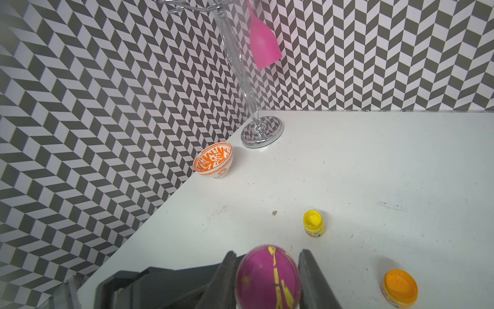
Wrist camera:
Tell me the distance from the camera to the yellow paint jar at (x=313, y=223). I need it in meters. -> Maybe 0.288 m.
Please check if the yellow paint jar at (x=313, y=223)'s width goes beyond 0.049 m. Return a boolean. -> false
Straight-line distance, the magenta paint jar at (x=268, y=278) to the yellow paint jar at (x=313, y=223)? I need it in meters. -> Just about 0.234 m.
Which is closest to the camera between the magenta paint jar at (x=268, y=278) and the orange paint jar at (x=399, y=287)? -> The closer one is the magenta paint jar.
